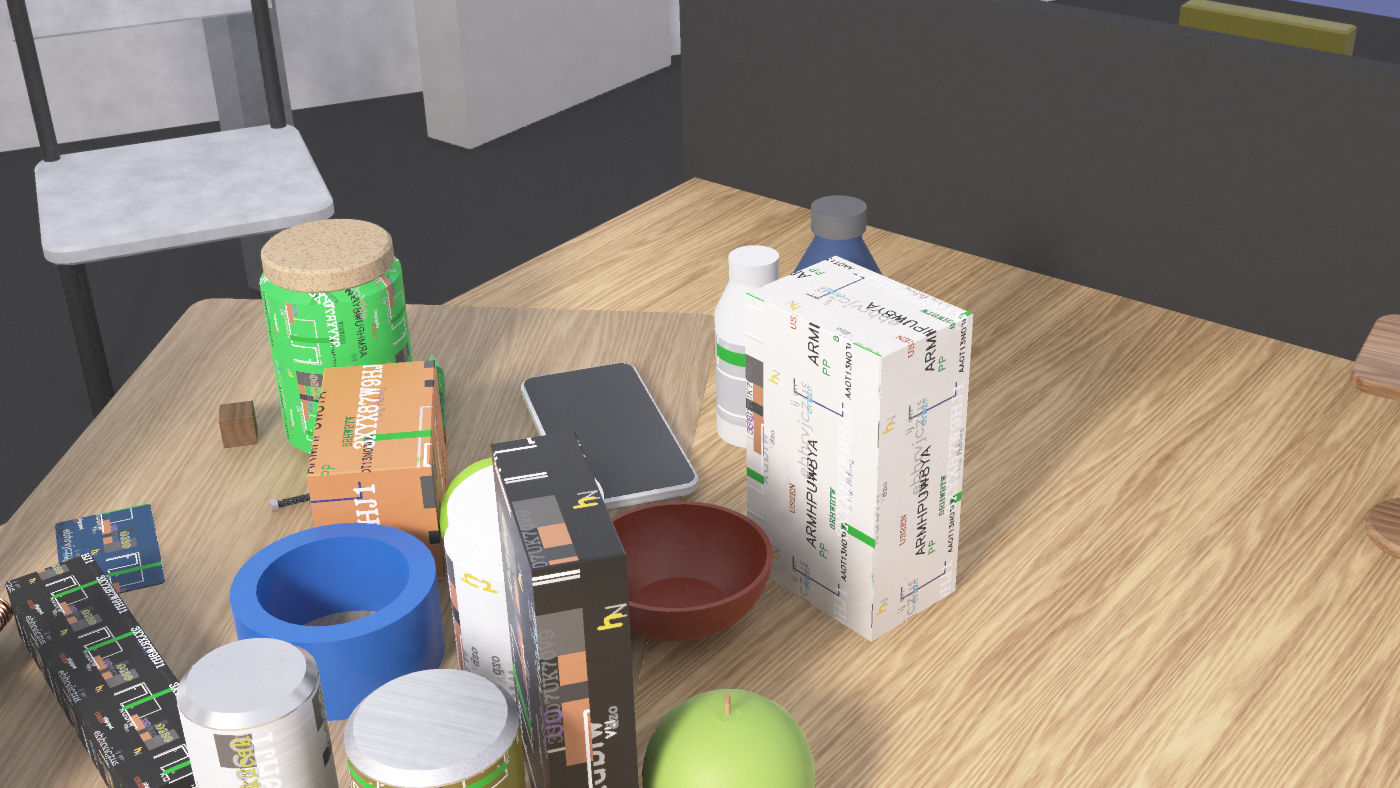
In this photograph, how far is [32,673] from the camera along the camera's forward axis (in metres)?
0.85

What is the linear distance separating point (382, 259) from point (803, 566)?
12.30 inches

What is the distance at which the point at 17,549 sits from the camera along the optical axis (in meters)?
0.94

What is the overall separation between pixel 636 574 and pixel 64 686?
291mm

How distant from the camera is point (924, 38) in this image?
3.973 ft

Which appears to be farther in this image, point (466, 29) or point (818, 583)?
point (466, 29)

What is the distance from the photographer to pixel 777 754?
69.5 cm

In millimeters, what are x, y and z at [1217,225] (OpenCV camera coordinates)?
(351, -114, 1125)

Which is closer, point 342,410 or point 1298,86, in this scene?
point 342,410

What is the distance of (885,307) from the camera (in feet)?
2.68

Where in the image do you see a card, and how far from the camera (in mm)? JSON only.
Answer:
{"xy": [116, 546], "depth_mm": 944}

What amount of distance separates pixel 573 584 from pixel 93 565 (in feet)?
1.18

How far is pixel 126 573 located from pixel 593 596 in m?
0.40

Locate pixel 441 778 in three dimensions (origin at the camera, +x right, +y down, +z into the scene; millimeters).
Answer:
(-94, 139, 601)

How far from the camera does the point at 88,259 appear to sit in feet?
8.21

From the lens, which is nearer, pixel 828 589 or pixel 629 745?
pixel 629 745

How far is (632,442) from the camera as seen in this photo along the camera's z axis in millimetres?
1016

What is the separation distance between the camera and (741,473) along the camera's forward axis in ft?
3.28

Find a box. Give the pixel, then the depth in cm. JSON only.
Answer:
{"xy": [381, 451], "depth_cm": 88.4}
